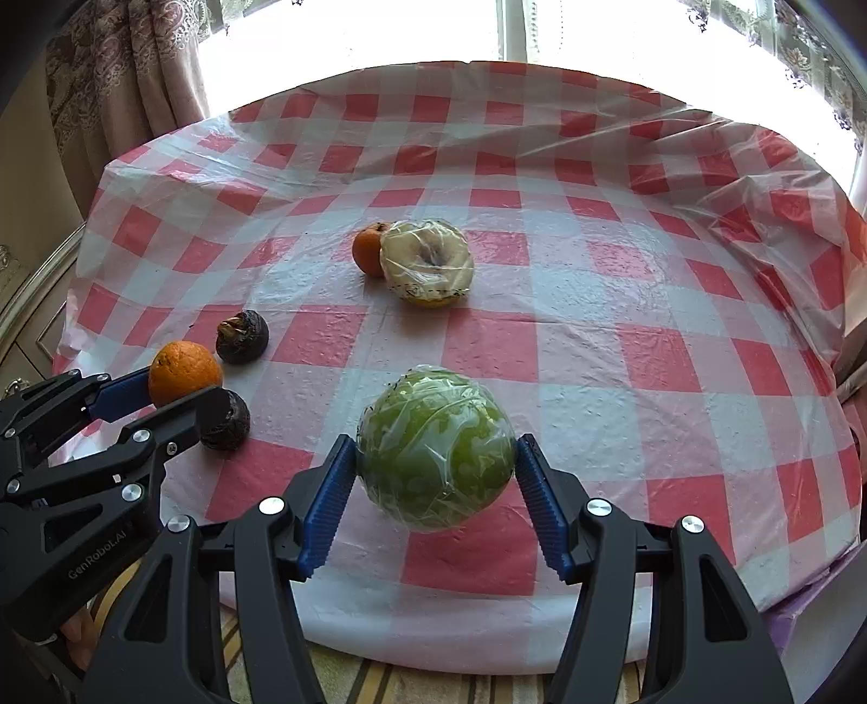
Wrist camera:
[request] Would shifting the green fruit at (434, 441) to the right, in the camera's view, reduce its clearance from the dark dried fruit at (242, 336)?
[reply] no
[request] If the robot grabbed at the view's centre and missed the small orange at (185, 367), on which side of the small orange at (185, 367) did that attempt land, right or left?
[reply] right
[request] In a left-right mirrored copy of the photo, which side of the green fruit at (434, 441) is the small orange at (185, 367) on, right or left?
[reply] right
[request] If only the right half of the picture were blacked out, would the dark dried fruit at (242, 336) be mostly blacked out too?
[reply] no
